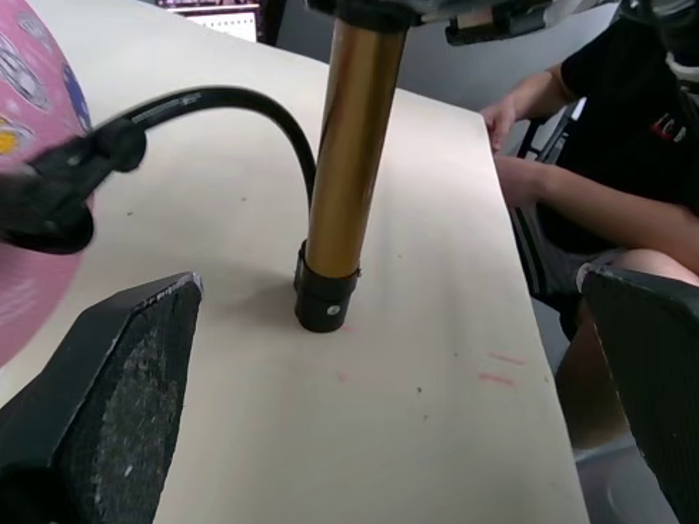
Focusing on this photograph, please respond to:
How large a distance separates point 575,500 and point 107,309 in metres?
0.230

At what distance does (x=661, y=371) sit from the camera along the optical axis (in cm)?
8.0

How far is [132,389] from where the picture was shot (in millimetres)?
71

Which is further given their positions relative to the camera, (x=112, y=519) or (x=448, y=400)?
(x=448, y=400)

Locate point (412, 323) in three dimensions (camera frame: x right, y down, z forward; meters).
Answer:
(0.034, 0.033, 0.307)

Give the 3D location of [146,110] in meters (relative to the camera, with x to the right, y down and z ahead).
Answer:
(-0.058, -0.043, 0.157)

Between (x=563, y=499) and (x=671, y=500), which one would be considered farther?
(x=563, y=499)

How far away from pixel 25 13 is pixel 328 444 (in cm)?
18.6

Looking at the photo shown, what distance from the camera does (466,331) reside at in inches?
12.41

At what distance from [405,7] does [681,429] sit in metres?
0.150

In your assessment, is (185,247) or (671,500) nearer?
(671,500)

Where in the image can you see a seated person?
[626, 159]

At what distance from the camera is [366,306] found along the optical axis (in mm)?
308

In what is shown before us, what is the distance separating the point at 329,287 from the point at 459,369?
82 millimetres

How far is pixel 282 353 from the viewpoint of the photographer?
261 mm

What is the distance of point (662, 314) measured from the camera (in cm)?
8.0

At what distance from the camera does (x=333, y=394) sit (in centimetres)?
25.0

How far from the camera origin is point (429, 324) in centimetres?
31.0
